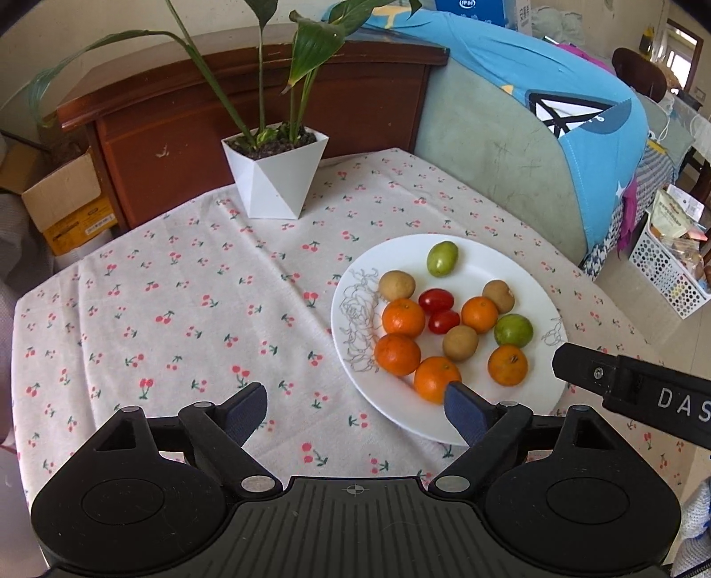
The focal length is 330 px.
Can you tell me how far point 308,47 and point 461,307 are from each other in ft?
0.74

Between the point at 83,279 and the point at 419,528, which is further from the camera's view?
the point at 83,279

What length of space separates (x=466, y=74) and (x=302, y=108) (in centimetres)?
26.3

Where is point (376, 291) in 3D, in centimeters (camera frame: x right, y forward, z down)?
(1.6, 27.3, -1.4)

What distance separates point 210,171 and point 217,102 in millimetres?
85

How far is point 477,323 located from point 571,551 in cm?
22.2

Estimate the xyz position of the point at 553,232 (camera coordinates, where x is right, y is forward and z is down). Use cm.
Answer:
(26.1, 37.9, -10.0)

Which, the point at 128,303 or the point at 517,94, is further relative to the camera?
the point at 517,94

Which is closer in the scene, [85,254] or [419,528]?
[419,528]

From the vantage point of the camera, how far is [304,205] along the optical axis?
14.38 inches

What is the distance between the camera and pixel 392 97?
0.40m

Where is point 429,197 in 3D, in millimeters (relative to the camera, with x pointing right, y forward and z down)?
(89, 385, -135)

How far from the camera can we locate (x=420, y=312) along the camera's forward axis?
0.24 meters

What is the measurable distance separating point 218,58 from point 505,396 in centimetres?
38.3

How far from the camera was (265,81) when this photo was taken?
0.28 meters

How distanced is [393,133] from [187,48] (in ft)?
1.07

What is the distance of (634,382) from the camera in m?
0.09

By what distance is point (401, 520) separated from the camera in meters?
0.05

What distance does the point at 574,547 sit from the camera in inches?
1.37

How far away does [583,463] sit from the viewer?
55 mm

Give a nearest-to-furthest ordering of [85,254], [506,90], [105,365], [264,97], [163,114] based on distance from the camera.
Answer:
[105,365] < [163,114] < [264,97] < [506,90] < [85,254]

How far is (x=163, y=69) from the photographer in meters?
0.20

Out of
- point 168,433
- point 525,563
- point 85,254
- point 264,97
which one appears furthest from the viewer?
point 85,254
